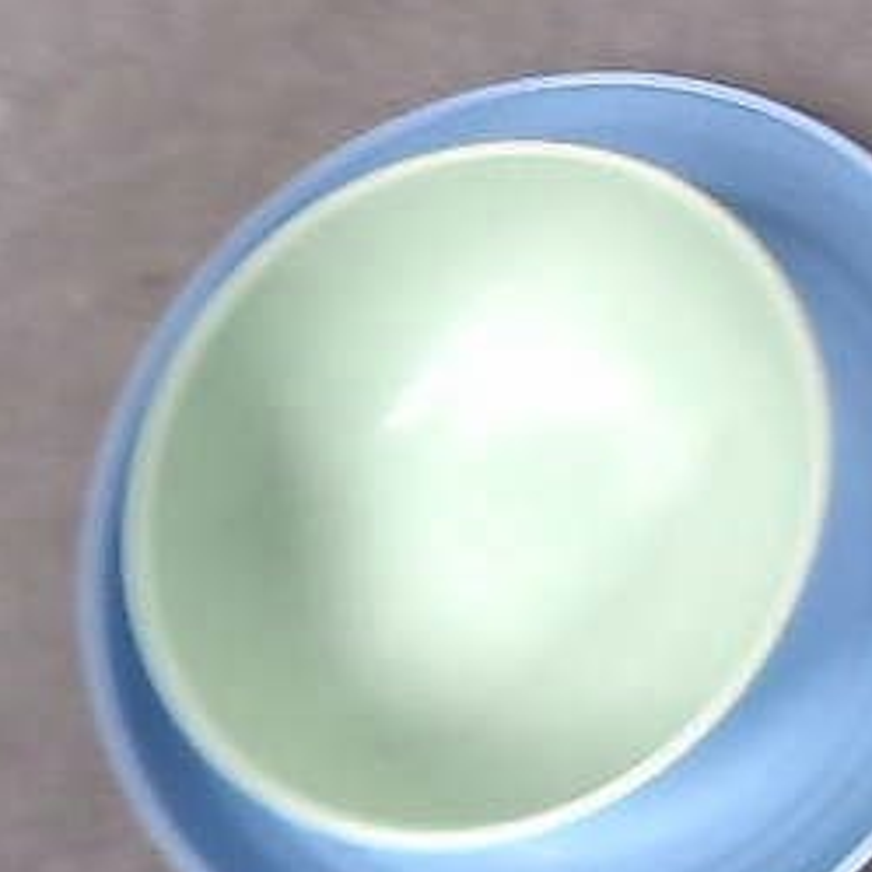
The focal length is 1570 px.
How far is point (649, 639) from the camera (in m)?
0.327
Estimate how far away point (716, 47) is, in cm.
36.7
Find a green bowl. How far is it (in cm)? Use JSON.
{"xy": [481, 471], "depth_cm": 35.3}
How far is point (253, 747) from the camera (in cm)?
30.6
